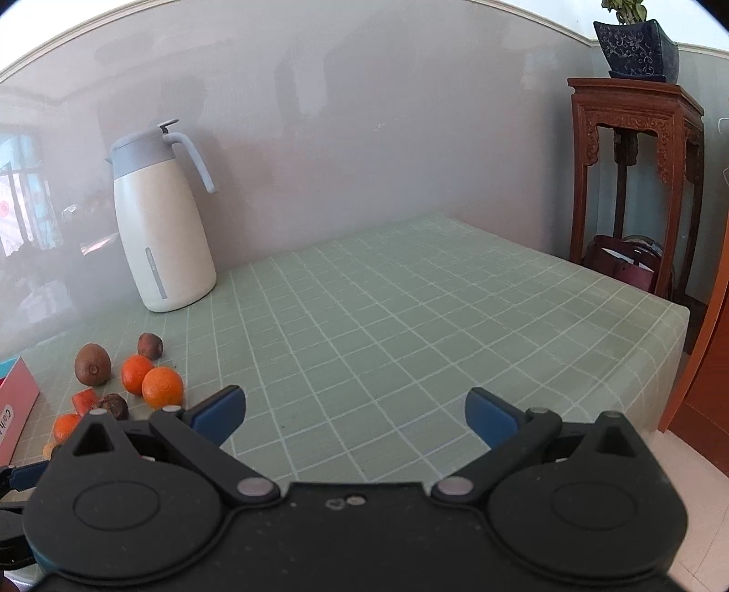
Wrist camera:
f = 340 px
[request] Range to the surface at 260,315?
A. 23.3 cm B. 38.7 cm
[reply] B
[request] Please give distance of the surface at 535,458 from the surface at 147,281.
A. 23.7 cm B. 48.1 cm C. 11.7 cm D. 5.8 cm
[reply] B
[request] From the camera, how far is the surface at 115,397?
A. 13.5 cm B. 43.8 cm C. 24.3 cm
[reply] C
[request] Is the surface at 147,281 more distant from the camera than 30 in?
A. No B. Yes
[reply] A
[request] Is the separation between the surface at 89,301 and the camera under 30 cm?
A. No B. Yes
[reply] A
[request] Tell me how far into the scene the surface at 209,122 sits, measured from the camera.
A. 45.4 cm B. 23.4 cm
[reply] A
